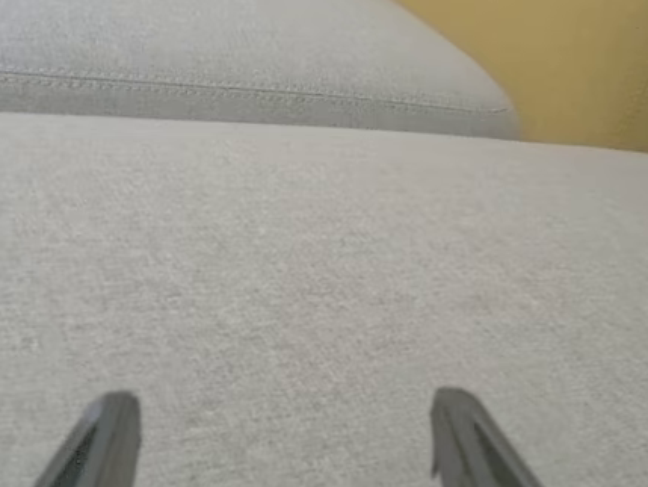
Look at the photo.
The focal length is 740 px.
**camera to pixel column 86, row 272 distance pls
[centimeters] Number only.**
20.4

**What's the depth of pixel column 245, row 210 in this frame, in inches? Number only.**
10.4

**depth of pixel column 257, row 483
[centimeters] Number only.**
15.4

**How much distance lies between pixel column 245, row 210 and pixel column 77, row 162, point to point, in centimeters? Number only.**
6.6

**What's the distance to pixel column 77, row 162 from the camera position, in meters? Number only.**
0.273

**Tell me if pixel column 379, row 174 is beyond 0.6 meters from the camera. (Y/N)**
N

